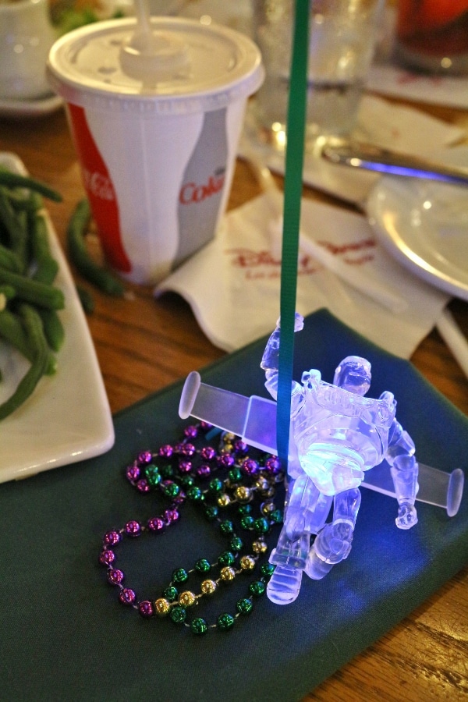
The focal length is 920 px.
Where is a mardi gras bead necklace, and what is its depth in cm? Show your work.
Location: (222, 505)
Endpoints: (179, 623), (227, 433)
Size in the image = sqrt((227 - 179)**2 + (623 - 433)**2) = 196 px
Real size ~ 6.8 cm
Depth = focal length * real size / size in the image = 920 * 6.8 / 196 = 31.9 cm
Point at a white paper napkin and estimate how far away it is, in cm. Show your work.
Location: (256, 280)
Endpoints: (179, 268), (448, 296)
Size in the image = sqrt((448 - 179)**2 + (296 - 268)**2) = 270 px
Real size ~ 12.1 cm
Depth = focal length * real size / size in the image = 920 * 12.1 / 270 = 41.2 cm
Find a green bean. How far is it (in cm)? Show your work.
Location: (84, 256)
Endpoints: (72, 214), (108, 294)
Size in the image = sqrt((108 - 72)**2 + (294 - 214)**2) = 88 px
Real size ~ 4.0 cm
Depth = focal length * real size / size in the image = 920 * 4.0 / 88 = 41.8 cm
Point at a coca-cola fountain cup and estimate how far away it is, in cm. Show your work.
Location: (154, 132)
Endpoints: (154, 281), (157, 17)
Size in the image = sqrt((157 - 154)**2 + (281 - 17)**2) = 264 px
Real size ~ 10.8 cm
Depth = focal length * real size / size in the image = 920 * 10.8 / 264 = 37.6 cm
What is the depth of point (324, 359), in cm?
35.8
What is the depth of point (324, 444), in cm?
28.7
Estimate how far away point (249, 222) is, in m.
0.448
